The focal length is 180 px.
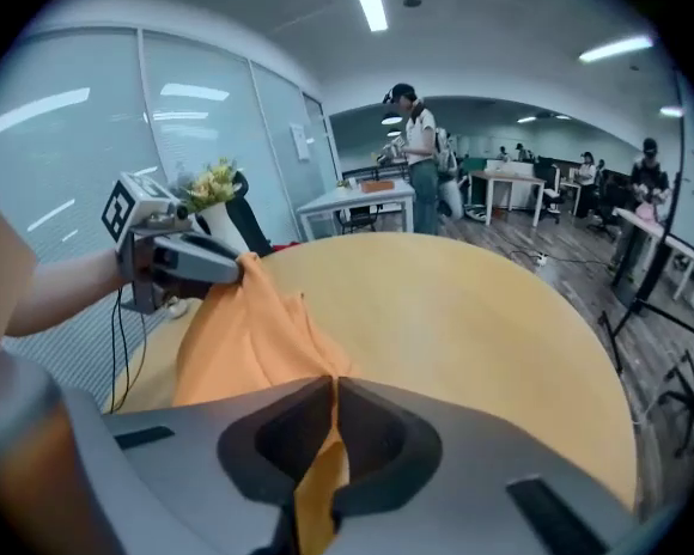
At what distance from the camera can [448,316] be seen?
24.5cm

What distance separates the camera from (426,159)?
123.3cm

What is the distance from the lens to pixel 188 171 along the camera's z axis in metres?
0.300

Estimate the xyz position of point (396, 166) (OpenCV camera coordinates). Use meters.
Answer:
(1.048, -2.322, 3.431)

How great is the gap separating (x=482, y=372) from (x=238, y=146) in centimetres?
174.4

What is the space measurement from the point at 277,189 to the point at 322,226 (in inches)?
33.29

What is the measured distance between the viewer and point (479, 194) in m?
2.702

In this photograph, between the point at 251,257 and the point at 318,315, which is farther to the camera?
the point at 318,315

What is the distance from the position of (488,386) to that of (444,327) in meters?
0.098

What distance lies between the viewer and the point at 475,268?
32.8 centimetres

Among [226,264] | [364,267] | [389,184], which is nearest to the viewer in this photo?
[226,264]

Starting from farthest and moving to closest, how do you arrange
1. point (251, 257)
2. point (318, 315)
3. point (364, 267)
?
1. point (364, 267)
2. point (318, 315)
3. point (251, 257)

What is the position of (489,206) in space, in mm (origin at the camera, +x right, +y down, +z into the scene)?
(2161, -1099, 2266)

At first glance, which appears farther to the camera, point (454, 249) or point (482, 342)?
point (454, 249)

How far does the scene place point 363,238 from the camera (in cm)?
59.3

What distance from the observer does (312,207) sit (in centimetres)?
147.8

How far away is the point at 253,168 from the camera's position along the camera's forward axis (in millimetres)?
1254

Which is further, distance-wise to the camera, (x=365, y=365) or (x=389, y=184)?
(x=389, y=184)

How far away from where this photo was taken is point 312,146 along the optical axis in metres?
2.277

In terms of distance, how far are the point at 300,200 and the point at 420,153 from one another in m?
1.342

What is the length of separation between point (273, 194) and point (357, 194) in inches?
30.00

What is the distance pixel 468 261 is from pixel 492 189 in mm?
2892

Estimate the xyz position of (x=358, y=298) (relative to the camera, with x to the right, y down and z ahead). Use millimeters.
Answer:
(21, 38, 326)
